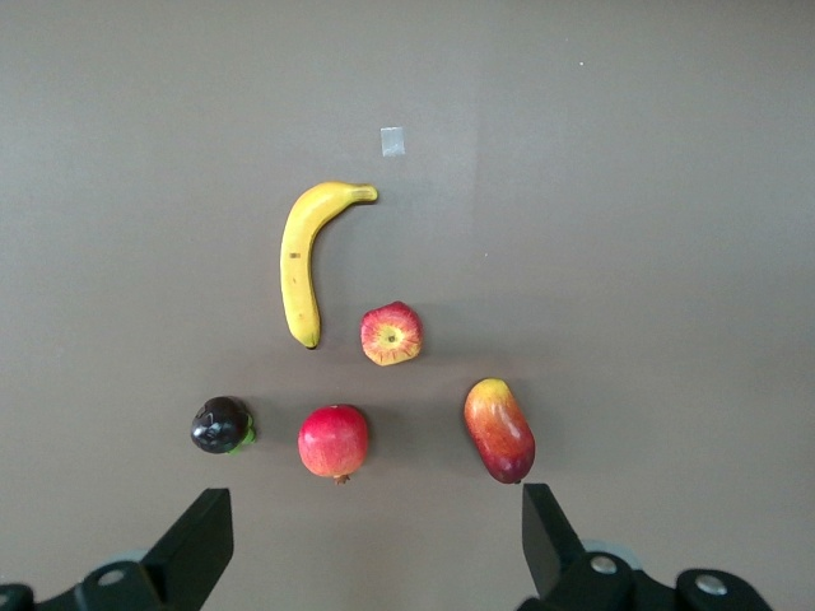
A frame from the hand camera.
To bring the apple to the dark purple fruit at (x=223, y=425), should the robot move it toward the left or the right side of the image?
left
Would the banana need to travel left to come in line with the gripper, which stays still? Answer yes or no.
no
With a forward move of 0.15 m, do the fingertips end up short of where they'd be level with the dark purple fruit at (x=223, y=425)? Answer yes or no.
yes
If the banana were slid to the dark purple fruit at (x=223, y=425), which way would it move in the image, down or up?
down
